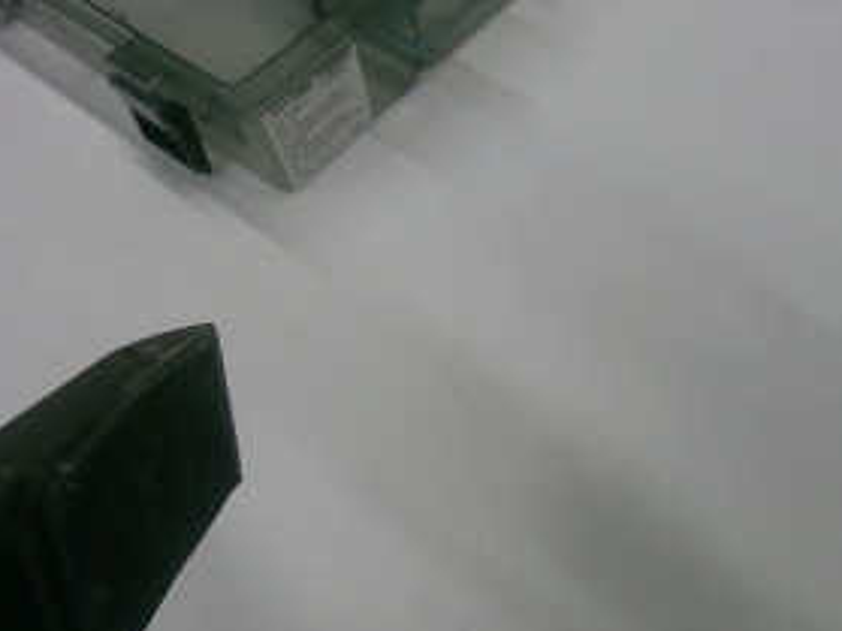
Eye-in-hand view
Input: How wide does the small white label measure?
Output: Approximately 3.3 centimeters
